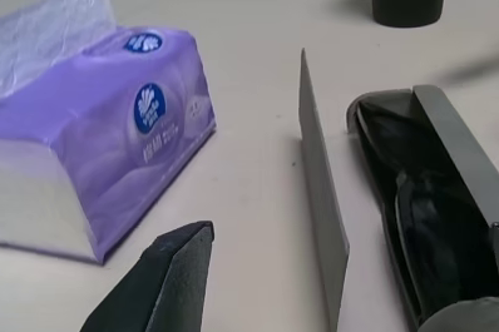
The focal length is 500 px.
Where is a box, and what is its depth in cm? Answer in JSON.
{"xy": [50, 171], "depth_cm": 18.8}
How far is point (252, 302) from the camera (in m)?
0.194
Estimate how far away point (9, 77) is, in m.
0.212
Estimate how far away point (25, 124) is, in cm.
18.8
